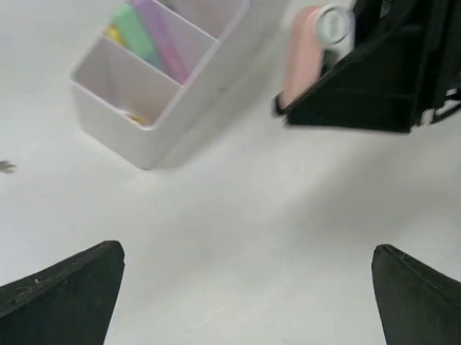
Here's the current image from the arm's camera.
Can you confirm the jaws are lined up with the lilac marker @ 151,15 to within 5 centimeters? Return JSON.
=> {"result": false}
